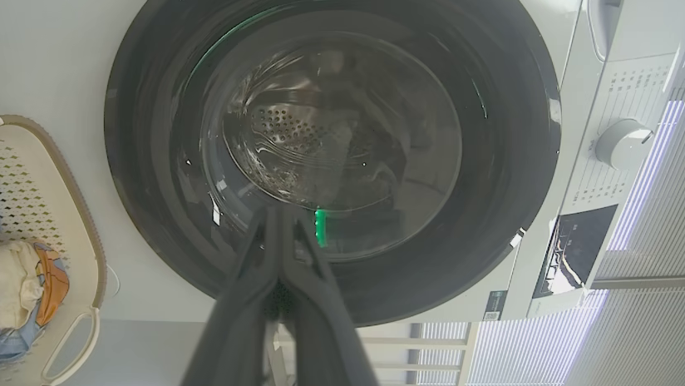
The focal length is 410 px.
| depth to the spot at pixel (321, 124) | 47.7 centimetres |
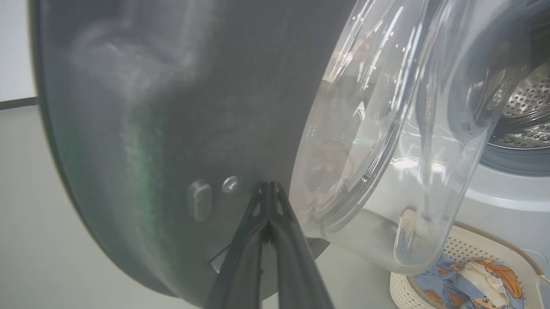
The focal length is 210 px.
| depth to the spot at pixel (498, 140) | 38.8 centimetres |
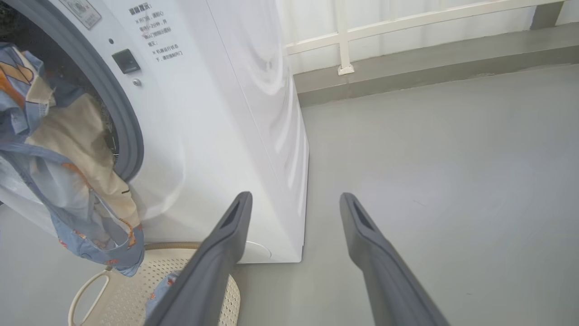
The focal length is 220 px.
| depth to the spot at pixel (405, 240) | 45.9 centimetres |
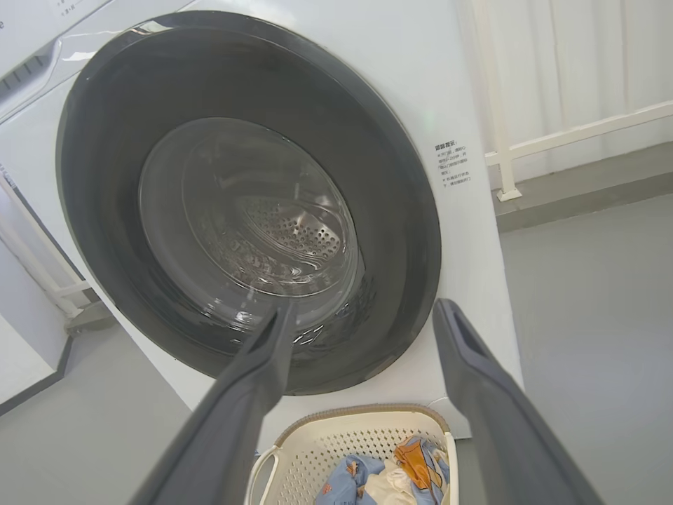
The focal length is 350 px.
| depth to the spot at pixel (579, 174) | 107.4 centimetres |
